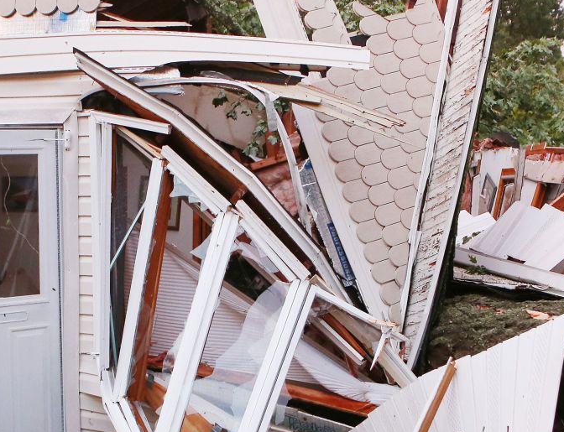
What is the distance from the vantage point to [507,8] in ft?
107

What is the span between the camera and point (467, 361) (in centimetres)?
392

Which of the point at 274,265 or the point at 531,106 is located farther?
the point at 531,106

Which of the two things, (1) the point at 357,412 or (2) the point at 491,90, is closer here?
(1) the point at 357,412

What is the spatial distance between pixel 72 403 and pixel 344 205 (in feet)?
7.22

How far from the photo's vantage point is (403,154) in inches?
228

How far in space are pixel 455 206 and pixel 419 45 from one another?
4.45ft

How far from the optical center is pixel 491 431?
12.2 ft

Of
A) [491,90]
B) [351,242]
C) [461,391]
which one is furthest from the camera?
[491,90]

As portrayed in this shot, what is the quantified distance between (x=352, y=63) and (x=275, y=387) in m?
1.77

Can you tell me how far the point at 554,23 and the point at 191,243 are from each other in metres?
30.8

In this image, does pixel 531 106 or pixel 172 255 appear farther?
pixel 531 106

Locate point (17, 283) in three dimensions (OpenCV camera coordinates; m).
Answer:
(-1.64, 0.42, 5.26)

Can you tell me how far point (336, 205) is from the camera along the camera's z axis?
5.76 metres

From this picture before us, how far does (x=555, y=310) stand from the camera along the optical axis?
477 centimetres

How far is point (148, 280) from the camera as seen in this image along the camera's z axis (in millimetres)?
5026

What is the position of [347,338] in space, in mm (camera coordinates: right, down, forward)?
(369, 695, 4756)

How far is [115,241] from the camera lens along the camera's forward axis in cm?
525

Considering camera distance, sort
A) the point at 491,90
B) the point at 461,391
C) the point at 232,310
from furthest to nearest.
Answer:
the point at 491,90
the point at 232,310
the point at 461,391

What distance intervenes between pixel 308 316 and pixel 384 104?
7.32 ft

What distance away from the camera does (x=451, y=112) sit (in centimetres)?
566

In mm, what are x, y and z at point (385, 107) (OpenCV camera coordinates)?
(739, -767, 6035)

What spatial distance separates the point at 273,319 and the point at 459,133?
6.28ft
